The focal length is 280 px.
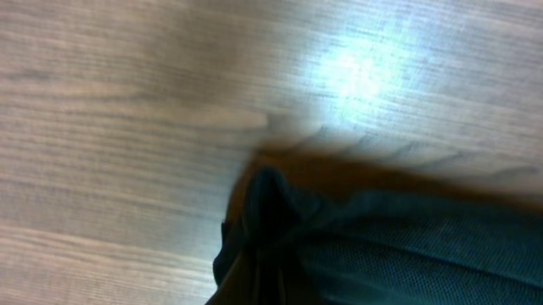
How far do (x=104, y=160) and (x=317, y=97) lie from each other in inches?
6.16

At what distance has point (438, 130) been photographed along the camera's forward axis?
18.1 cm

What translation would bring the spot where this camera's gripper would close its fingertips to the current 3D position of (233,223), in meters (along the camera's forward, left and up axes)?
(0.110, 0.028, -0.018)

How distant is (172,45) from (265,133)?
0.081 metres

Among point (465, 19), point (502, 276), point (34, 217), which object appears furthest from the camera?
point (34, 217)

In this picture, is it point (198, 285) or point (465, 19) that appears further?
point (198, 285)

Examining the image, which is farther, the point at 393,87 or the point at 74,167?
the point at 74,167

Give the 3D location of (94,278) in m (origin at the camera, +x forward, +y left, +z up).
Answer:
(0.228, 0.149, -0.104)

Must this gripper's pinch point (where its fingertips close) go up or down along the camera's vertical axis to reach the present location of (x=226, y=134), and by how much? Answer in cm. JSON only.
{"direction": "up", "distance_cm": 4.7}

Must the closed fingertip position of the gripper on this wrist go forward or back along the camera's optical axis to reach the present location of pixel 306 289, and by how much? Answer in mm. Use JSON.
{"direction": "back", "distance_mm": 35}

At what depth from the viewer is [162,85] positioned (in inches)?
7.07

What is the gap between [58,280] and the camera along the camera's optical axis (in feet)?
0.754

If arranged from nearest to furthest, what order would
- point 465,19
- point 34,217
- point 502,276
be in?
point 465,19 < point 502,276 < point 34,217

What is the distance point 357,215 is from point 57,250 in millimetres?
239

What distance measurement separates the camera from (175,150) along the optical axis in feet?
0.632

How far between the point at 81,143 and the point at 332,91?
0.584ft

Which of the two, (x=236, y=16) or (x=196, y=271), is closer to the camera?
(x=236, y=16)

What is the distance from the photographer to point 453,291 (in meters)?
0.184

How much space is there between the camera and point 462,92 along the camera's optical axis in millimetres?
174

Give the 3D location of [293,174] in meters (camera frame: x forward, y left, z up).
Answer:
(0.194, -0.014, -0.015)

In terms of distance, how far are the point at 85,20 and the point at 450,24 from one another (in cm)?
22.3

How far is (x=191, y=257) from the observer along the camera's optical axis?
0.218 metres

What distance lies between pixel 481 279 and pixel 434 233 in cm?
4.2

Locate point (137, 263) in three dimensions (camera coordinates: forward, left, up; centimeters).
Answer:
(22.2, 11.0, -9.0)

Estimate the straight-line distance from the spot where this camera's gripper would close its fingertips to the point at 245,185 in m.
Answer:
0.105

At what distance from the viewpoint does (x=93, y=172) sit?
20.0 centimetres

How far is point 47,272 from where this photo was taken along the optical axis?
0.228 meters
